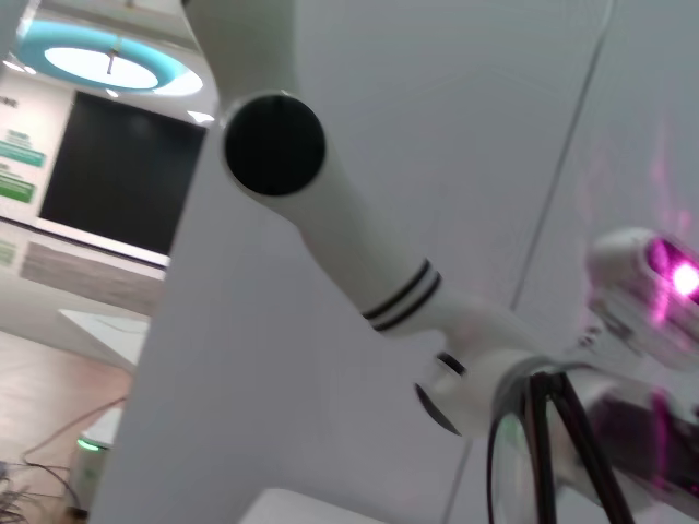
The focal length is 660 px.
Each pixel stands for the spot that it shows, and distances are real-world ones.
distance the spot at (338, 191) and the spot at (197, 310)
A rough figure will do. Spell it out.
forty-one centimetres
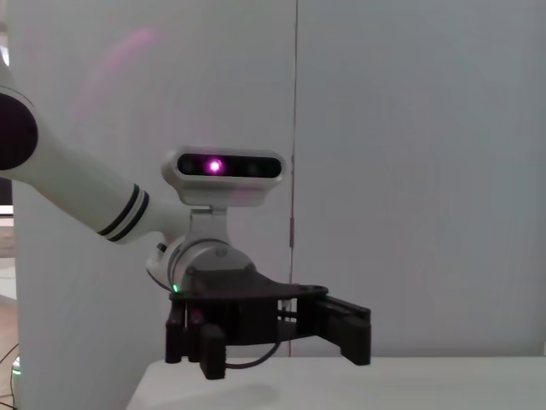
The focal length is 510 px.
distance the spot at (83, 321) and the spot at (391, 127)
A rough figure will do. Spell it out.
fifty-two centimetres
